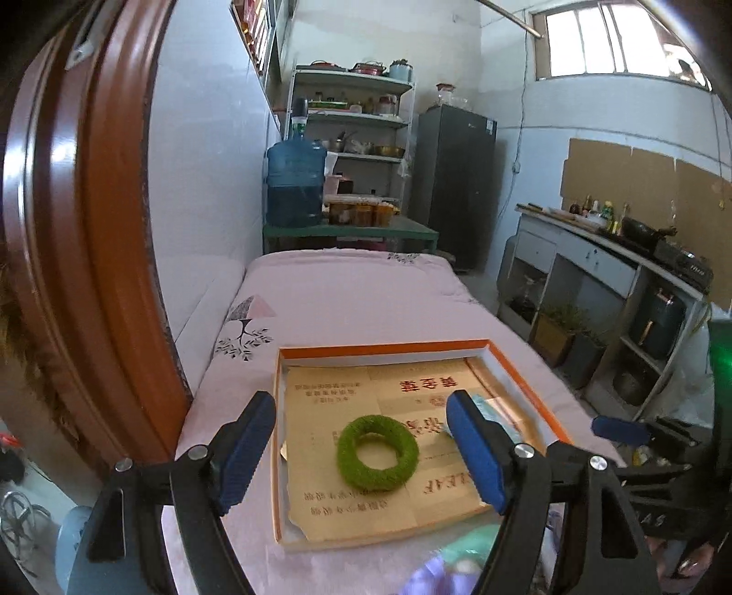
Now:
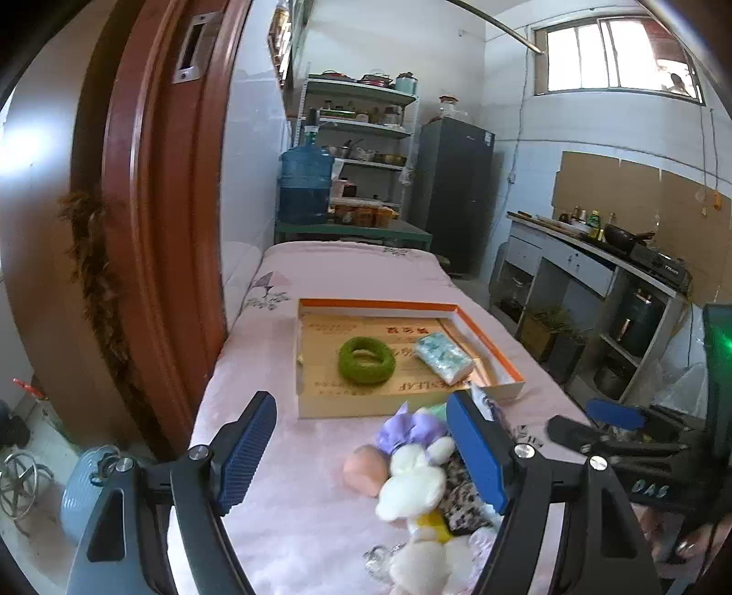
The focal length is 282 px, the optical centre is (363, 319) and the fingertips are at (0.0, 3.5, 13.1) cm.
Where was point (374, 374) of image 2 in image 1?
[388, 477]
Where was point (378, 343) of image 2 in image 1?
[392, 422]
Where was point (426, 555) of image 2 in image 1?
out of view
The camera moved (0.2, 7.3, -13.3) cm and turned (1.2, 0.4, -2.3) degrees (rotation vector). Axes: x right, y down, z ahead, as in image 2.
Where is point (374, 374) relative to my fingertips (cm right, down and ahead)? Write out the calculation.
Same point in image 1: (388, 477)
Lens distortion: too large to triangulate
Depth ≈ 33.7 cm
Right of the camera = (x − centre x) × depth / focal length = (374 − 363) × 33.7 / 282 = 1.3 cm
Down from the camera = (y − centre y) × depth / focal length = (374 − 319) × 33.7 / 282 = 6.6 cm
Offset = (right, down, depth) − fingertips = (1.3, 6.6, 33.7) − (0.0, 3.5, 13.1) = (1.3, 3.1, 20.6) cm
Between the fingers? no
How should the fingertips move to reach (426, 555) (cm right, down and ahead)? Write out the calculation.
Same point in image 1: out of view, so can't triangulate
Depth ≈ 13.2 cm
Right of the camera ≈ 4.1 cm
Down from the camera ≈ 15.4 cm
Offset = (right, down, depth) − fingertips = (4.1, 15.4, 13.2) − (0.0, 3.5, 13.1) = (4.1, 11.9, 0.1) cm
Between the fingers? no
